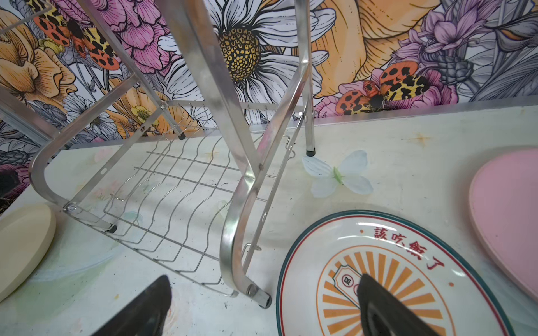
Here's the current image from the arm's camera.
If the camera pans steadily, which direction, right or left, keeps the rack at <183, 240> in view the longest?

left

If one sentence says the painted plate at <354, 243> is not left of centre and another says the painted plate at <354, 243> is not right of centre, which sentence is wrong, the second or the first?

the second

